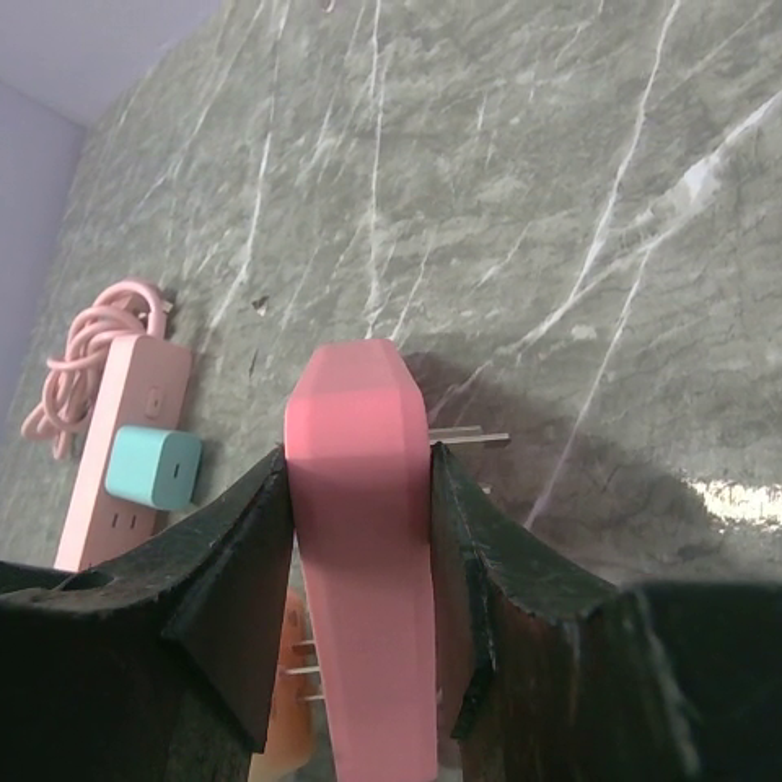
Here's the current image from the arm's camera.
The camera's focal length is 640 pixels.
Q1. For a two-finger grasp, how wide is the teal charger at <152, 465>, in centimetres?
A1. 4.8

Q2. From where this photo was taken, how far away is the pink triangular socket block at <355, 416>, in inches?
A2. 5.6

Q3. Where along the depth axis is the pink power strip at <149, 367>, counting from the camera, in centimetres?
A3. 37.9

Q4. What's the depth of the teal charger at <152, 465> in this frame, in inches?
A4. 13.4

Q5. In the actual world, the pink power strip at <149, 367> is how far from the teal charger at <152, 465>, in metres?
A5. 0.069

